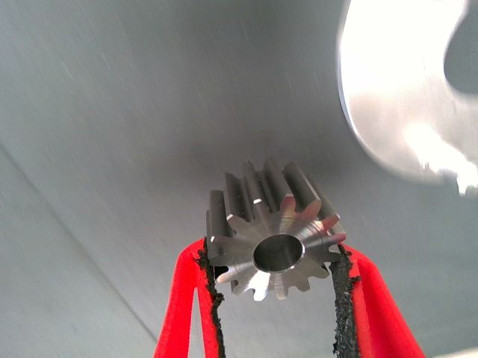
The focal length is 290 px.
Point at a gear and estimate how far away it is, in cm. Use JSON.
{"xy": [269, 235], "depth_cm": 8.3}
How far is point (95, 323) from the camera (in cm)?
19.8
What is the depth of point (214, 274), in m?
0.09
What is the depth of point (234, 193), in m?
0.09
